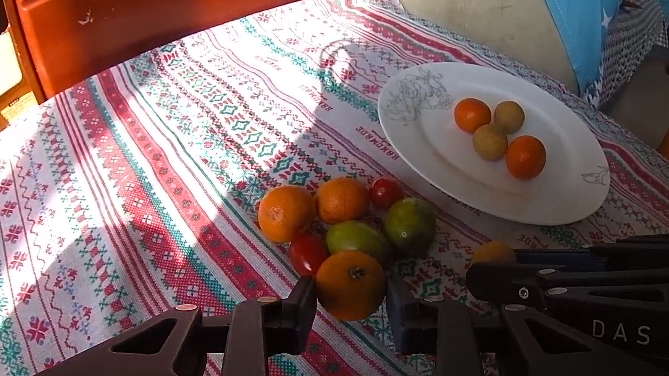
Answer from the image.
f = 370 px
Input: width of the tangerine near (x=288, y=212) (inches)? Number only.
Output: 1.2
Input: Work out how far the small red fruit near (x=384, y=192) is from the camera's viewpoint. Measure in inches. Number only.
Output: 8.2
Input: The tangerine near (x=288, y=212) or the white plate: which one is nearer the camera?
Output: tangerine
